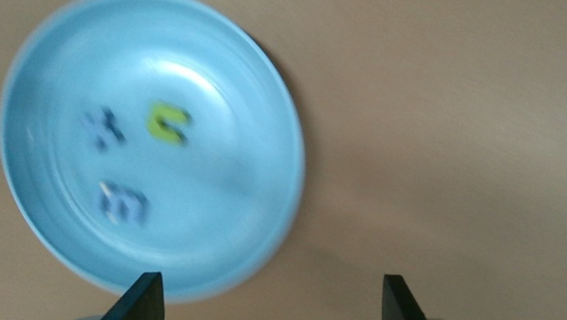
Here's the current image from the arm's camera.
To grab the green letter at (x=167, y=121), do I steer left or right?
left
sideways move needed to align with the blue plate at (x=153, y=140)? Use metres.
left: 0.088
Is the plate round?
Yes, it's round.
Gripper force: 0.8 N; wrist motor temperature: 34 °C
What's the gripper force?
The gripper force is 0.8 N.
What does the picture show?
A blue plate holding a green letter and two bluish letters sits on a plain brown surface, with dark gripper fingers at the bottom edge.
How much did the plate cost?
Can't tell from the photo.
